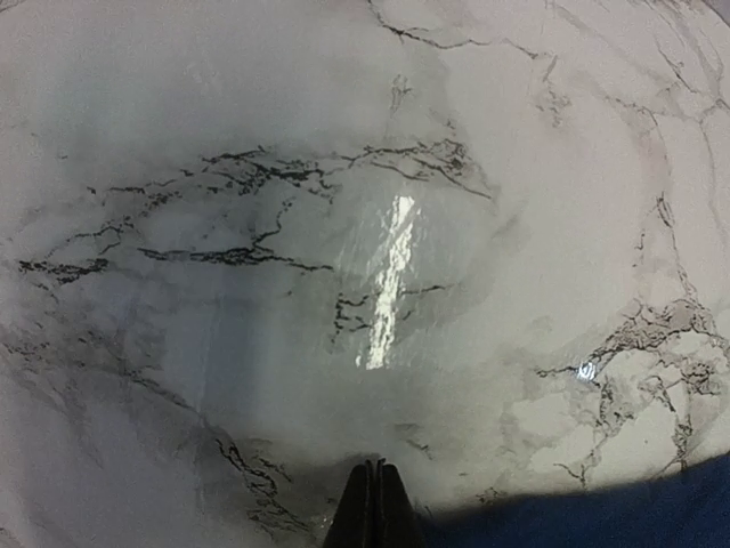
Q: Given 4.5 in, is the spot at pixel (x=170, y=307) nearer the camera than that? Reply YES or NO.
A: YES
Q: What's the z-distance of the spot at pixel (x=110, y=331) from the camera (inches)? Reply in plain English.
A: I'd estimate 3.2 in.
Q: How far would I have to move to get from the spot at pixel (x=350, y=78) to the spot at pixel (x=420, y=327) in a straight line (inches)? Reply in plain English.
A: 2.6 in
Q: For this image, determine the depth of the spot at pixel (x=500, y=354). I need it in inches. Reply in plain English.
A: Its depth is about 4.0 in.
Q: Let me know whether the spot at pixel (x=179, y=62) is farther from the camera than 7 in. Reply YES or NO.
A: NO
